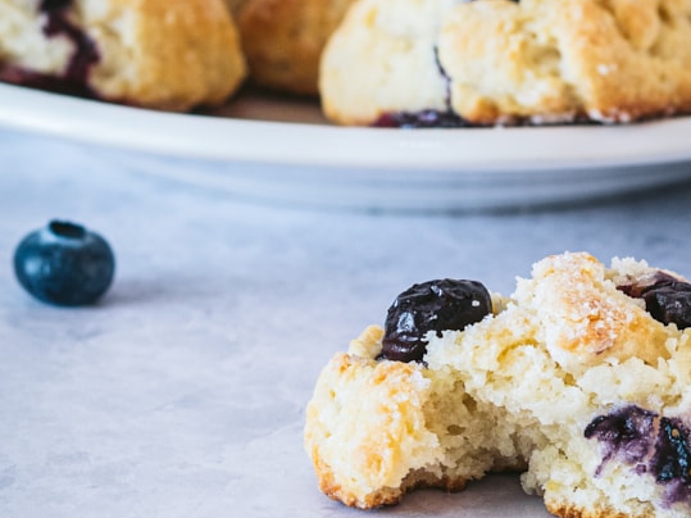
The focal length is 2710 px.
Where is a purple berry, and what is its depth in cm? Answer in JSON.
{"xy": [431, 314], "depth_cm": 36.2}
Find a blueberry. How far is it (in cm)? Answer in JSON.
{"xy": [678, 303], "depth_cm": 36.4}
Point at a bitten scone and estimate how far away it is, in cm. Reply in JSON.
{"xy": [582, 407], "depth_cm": 35.3}
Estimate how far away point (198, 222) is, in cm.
44.4
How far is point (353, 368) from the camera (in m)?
0.357
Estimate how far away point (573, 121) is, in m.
0.425
